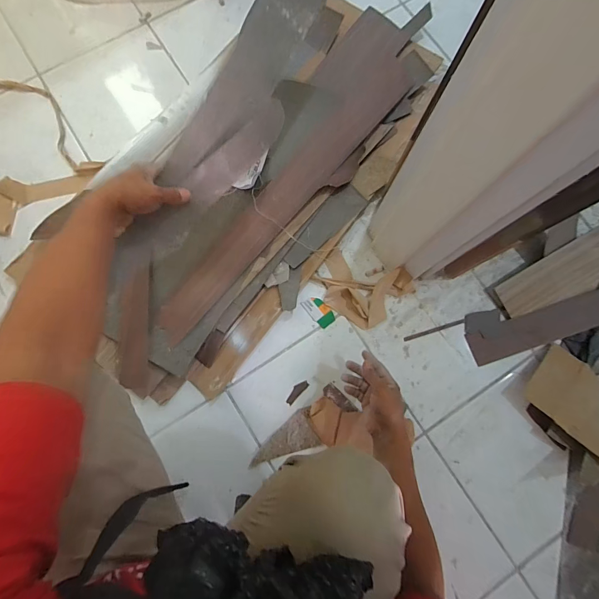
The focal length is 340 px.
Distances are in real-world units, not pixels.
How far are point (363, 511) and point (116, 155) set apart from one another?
88.9 centimetres

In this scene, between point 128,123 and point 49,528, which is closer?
point 49,528

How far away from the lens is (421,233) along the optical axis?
601 mm

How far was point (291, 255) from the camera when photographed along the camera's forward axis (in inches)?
29.70

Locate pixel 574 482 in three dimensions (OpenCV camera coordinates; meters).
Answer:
(0.547, 0.365, 0.678)

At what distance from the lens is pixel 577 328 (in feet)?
2.438

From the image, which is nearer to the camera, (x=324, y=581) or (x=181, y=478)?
(x=324, y=581)

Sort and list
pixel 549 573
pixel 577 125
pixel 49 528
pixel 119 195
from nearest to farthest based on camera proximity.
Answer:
pixel 49 528 → pixel 577 125 → pixel 119 195 → pixel 549 573

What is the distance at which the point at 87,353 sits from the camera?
351 millimetres

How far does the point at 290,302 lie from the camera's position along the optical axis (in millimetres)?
733

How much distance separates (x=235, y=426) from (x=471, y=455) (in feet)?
1.624

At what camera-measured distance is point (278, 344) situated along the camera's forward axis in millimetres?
743

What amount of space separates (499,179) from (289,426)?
572 mm

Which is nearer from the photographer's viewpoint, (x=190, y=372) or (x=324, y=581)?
(x=324, y=581)

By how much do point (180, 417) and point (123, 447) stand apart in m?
0.269

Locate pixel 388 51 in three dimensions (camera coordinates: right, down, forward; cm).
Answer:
(22.3, -62.4, 85.8)

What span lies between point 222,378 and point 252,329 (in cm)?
12.0

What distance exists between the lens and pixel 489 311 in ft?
2.497

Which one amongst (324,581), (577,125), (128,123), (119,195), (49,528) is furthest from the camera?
(128,123)

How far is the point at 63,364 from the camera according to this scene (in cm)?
32.1

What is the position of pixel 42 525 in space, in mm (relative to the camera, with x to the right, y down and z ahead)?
(-168, 148, 223)

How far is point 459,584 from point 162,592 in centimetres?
68.3

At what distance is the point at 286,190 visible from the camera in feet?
2.447
